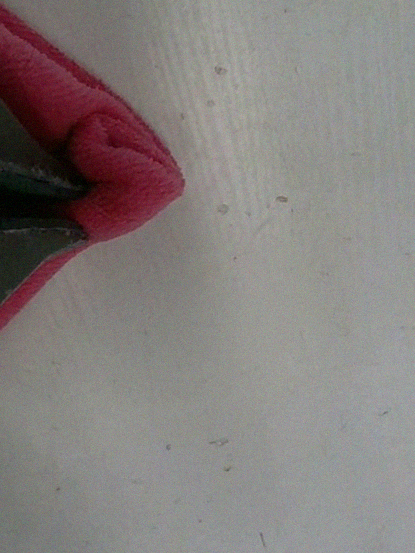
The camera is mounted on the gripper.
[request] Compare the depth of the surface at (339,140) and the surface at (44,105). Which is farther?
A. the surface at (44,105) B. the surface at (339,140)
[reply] B
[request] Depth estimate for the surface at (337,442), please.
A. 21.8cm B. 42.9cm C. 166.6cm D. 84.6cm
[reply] A
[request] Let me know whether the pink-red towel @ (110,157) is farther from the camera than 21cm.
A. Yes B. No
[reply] B
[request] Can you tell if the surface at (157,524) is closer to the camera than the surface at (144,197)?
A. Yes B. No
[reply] B
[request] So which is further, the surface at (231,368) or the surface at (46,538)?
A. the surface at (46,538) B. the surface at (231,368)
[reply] A
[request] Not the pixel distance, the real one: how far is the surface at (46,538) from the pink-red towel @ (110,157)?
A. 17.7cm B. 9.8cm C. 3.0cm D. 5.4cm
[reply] A
